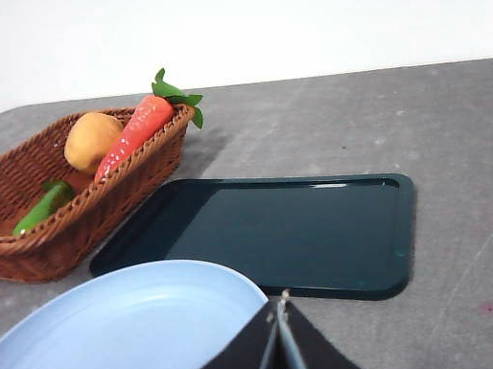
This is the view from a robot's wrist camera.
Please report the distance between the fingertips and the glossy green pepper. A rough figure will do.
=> Close to 39 centimeters.
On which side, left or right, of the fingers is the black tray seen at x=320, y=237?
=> The black tray? right.
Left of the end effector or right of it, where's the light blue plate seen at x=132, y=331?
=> left
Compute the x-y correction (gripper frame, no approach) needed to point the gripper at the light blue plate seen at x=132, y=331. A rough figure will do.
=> Go 10 centimeters to the left and 10 centimeters down.
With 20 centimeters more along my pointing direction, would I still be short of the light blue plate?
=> No
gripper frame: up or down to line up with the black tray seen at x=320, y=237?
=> To aim directly at the black tray seen at x=320, y=237, the end effector must shift, in its own frame, down.
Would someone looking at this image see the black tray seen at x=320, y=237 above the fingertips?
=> Yes.
